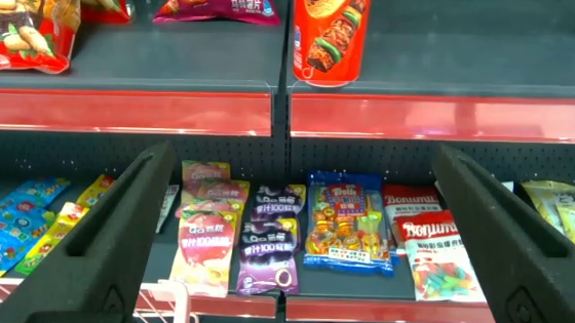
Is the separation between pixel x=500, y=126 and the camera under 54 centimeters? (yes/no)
Yes
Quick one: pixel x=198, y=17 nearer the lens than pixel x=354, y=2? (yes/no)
No
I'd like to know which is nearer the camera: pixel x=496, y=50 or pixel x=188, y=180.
Pixel x=496, y=50
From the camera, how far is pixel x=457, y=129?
~30.1 centimeters
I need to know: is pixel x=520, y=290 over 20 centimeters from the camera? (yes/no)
No
